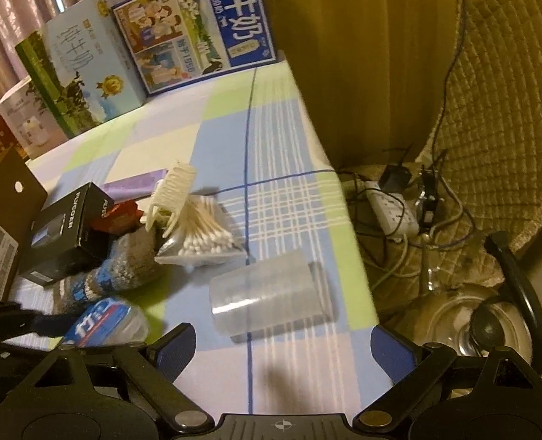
How long would a straight line from the point at column 118, row 168 to the point at column 484, row 213 be, in meters? Roughly is fine. Reply in plain English.
=> Straight-line distance, the point at column 118, row 168 to the point at column 484, row 213: 0.72 m.
How much is the distance from the point at column 451, row 37 to the point at column 129, row 227, in meters? Roughly is fine. Reply in plain English.
=> Straight-line distance, the point at column 451, row 37 to the point at column 129, row 227: 0.83 m.
How much distance separates the camera from the point at column 451, row 37, in meters? Roughly is fine. Answer in a sentence.
=> The distance from the camera to the point at column 451, row 37 comes out to 0.61 m.
Can you estimate how far the point at column 277, row 394 is from the point at column 253, row 307, in meters? Roughly is fine. Answer in a sentence.
=> A straight line from the point at column 253, row 307 to the point at column 277, row 394 would be 0.06 m long.
Distance of the point at column 118, row 168 from the lens, in meters? Roughly is fine. Answer in a sentence.
=> The range from the camera to the point at column 118, row 168 is 0.43 m.
I need to know: is the point at column 484, row 213 nearer the camera than the point at column 277, row 394 is? Yes or no?
=> no
I want to know how far the point at column 471, row 57 is from the camera. (in meters) Roughly is fine. Answer in a sentence.
=> The camera is separated from the point at column 471, row 57 by 0.50 m.
